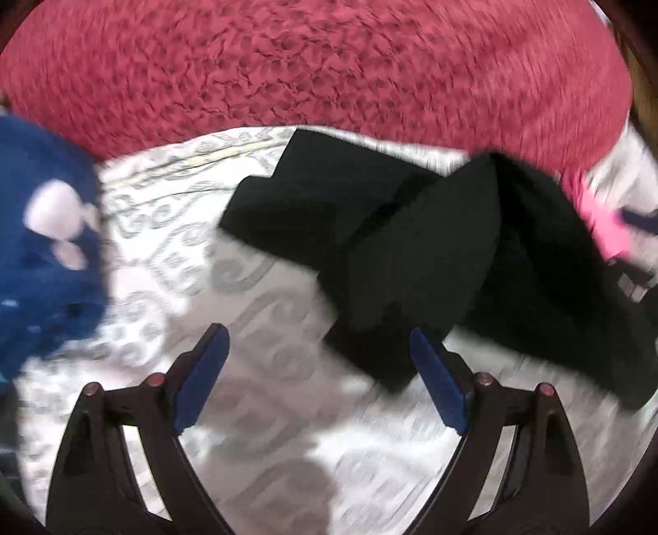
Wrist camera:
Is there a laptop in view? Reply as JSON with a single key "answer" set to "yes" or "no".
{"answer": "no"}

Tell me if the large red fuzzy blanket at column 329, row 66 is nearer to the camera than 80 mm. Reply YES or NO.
NO

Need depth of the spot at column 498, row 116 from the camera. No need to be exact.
236 mm or so.

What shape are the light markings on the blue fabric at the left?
Rounded spots

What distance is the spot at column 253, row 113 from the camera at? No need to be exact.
Approximately 228 mm.

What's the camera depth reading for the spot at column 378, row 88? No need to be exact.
Somewhere near 219 mm.

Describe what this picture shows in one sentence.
A two-jawed gripper reaches over a pale patterned fabric surface where a crumpled black cloth lies, with a textured red fabric item behind it and a blue fabric item with white spots at the left.

